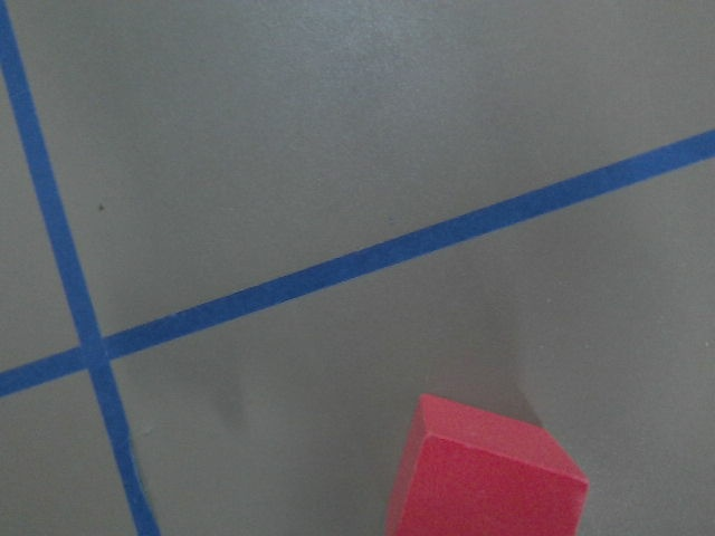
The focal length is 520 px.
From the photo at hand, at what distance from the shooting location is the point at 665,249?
0.651 feet

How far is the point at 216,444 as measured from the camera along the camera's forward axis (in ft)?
0.694

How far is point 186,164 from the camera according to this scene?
21.3 centimetres

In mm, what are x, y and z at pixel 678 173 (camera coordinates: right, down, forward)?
(124, -36, 198)

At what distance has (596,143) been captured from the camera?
0.200m

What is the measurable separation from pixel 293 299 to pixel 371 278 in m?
0.033

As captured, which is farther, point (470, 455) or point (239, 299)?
point (239, 299)

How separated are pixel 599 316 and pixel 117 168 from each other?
0.204 meters

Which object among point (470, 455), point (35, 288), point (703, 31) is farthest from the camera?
point (35, 288)

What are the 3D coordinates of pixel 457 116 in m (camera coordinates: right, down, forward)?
(0.039, -0.059, 0.204)

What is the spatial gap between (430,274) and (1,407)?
190 millimetres

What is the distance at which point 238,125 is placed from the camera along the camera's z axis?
0.693 ft

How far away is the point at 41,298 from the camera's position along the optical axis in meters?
0.218

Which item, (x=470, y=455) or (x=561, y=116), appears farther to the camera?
(x=561, y=116)

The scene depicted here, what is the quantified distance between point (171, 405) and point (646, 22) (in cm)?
24.3

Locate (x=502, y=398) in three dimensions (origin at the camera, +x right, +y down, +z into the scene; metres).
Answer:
(0.057, 0.052, 0.203)

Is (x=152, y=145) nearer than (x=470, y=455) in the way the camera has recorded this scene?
No

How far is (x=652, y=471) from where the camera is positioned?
199 mm

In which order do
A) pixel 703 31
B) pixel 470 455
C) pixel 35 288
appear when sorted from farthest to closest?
pixel 35 288 → pixel 703 31 → pixel 470 455

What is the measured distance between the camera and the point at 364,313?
20.7cm

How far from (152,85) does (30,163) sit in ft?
0.204

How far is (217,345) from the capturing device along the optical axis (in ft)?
0.694

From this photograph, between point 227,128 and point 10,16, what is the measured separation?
108 mm
